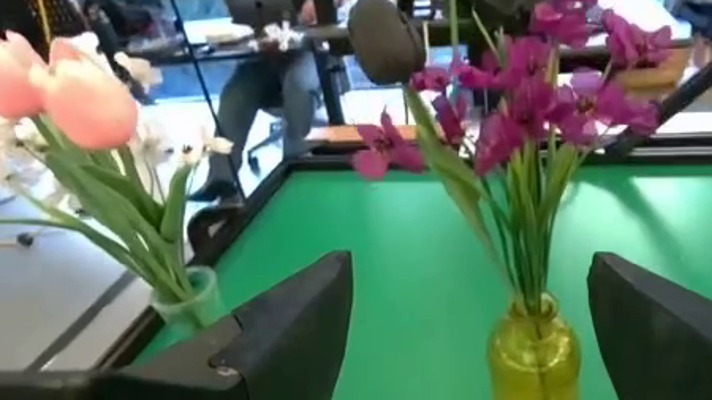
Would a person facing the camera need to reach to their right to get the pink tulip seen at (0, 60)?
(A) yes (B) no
(A) yes
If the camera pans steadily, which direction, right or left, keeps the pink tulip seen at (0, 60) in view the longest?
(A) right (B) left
(B) left
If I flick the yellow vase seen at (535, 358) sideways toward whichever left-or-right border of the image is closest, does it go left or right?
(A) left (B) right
(B) right
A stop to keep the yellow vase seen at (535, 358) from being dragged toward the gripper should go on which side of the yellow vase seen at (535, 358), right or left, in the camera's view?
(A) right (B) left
(B) left
